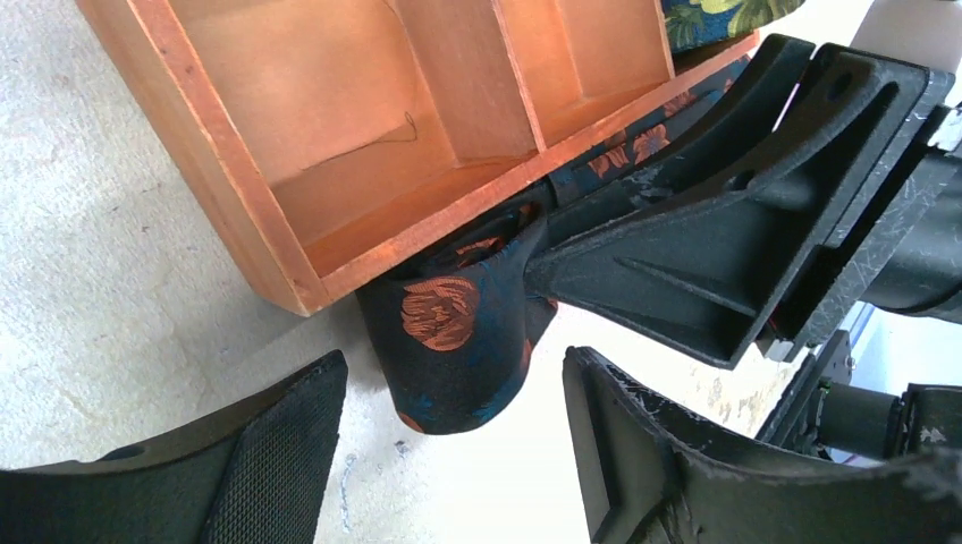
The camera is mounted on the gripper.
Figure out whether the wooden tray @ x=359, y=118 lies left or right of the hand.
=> Left.
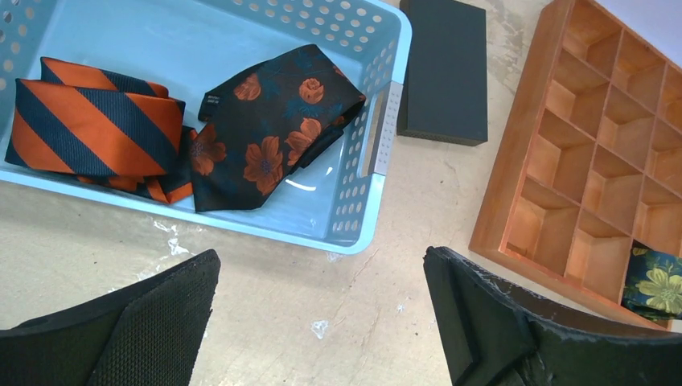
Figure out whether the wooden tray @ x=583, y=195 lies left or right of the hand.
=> Right.
